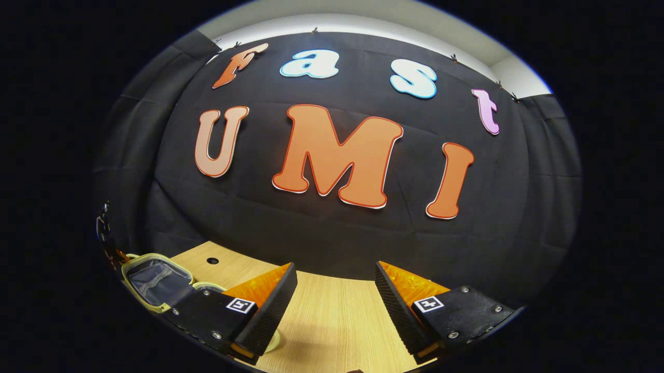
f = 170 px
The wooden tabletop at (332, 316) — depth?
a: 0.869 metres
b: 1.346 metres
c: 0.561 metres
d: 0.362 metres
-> d
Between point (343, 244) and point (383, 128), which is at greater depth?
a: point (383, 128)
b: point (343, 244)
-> b
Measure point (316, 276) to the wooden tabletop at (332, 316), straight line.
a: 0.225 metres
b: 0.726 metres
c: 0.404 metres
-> a
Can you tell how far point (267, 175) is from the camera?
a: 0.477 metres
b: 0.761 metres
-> a
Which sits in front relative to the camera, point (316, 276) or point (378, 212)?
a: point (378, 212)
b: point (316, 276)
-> a
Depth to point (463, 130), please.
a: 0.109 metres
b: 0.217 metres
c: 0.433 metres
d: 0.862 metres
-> c
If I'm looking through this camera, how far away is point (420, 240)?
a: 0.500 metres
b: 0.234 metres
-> a
